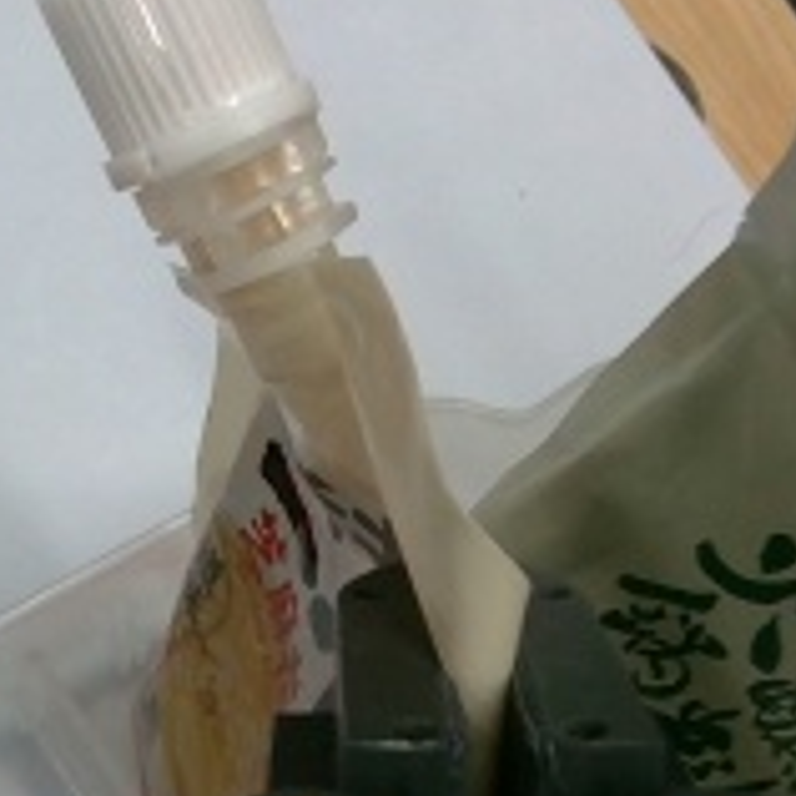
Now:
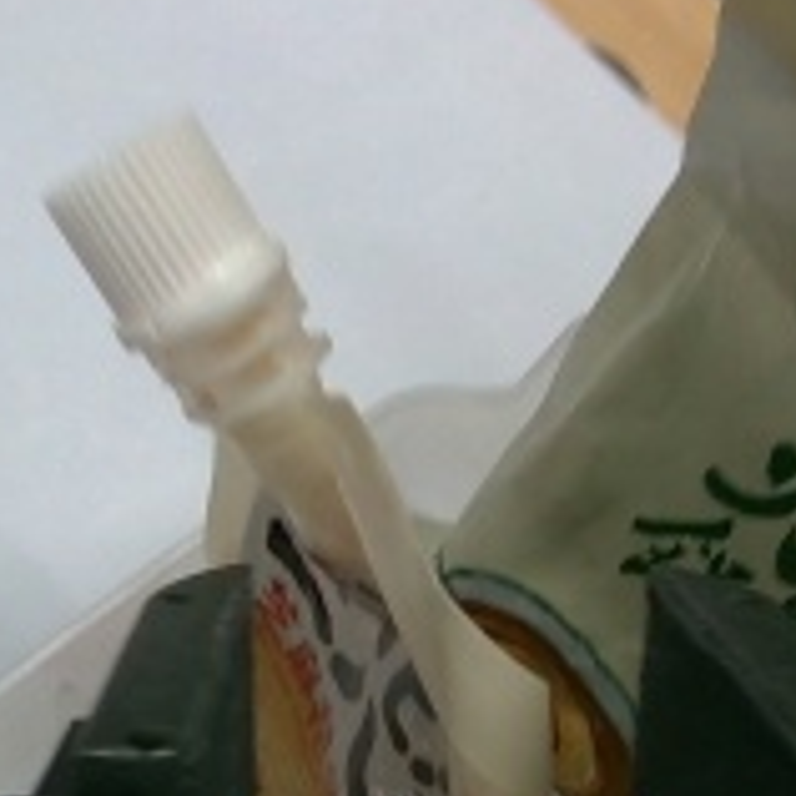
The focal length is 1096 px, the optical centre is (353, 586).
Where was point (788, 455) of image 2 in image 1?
[784, 547]
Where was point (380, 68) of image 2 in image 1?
[441, 40]
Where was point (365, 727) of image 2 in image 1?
moved
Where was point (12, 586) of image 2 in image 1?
out of view
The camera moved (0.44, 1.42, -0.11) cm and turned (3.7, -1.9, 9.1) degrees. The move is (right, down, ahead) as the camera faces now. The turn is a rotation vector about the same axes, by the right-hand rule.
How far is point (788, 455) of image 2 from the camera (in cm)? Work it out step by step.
Match in image 1: (784, 547)
Lens distortion: small
With the camera's turn undone = (784, 547) rotated by (-3.7, 1.9, -9.1) degrees = (819, 546)
Parallax in y = 546 − 455 = 91 px
Pixels from centre = 546 − 586 = -40 px
Depth = (focal length × move down − pixels from centre × move ahead) ÷ parallax = (1096 × 1.42 − (-40) × (-0.11)) ÷ 91 = (1556.32 − 4.4) ÷ 91 = 1551.92 ÷ 91 = 17.1 cm
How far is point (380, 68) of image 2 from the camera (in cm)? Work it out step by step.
Match in image 1: (441, 40)
Lens distortion: small
With the camera's turn undone = (441, 40) rotated by (-3.7, 1.9, -9.1) degrees = (395, 115)
Parallax in y = 115 − 68 = 47 px
Pixels from centre = 115 − 586 = -471 px
Depth = (focal length × move down − pixels from centre × move ahead) ÷ parallax = (1096 × 1.42 − (-471) × (-0.11)) ÷ 47 = (1556.32 − 51.81) ÷ 47 = 1504.51 ÷ 47 = 32.0 cm
